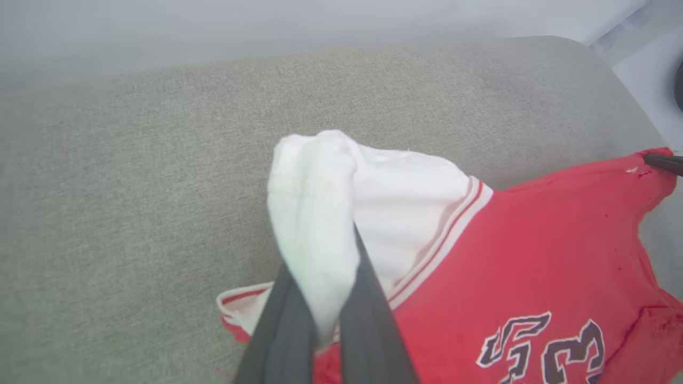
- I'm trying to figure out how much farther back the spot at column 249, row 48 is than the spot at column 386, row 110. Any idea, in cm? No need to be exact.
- My estimate is 13 centimeters.
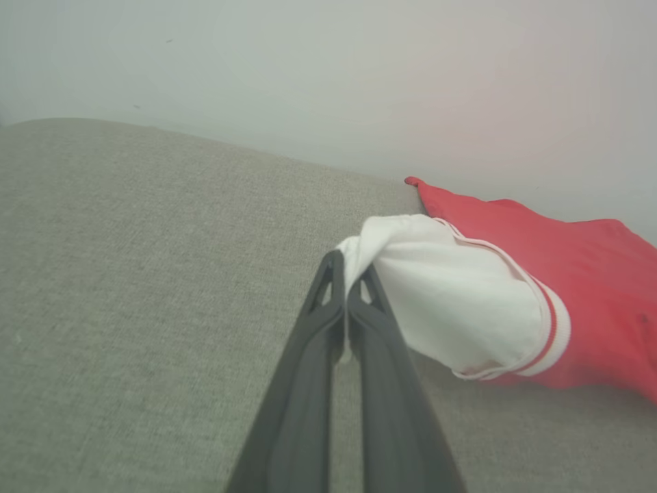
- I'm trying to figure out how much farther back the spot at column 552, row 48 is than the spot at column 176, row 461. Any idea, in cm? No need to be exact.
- My estimate is 25 centimeters.
